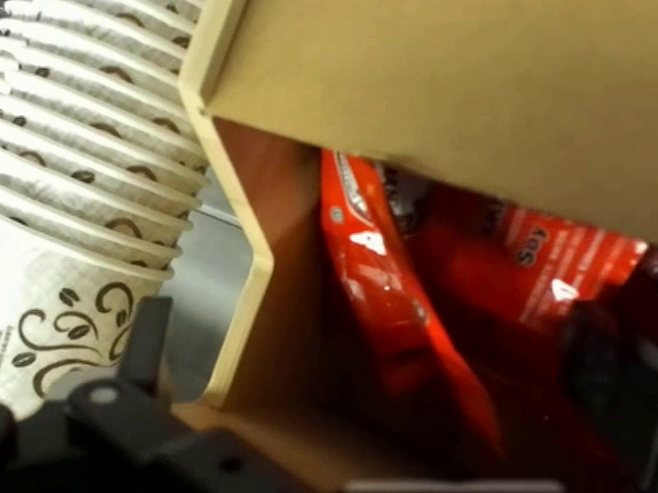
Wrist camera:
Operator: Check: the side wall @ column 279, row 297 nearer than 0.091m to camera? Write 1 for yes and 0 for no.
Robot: 0
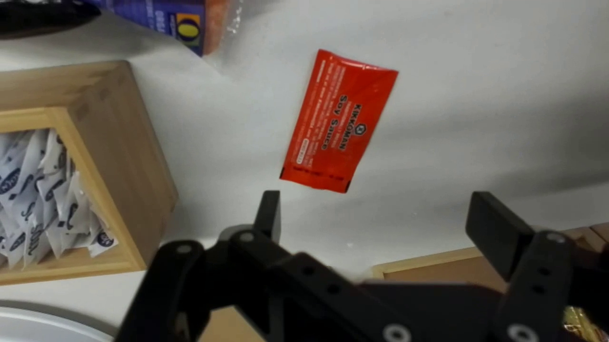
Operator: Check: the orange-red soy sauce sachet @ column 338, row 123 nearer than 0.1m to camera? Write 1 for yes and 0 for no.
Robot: 0
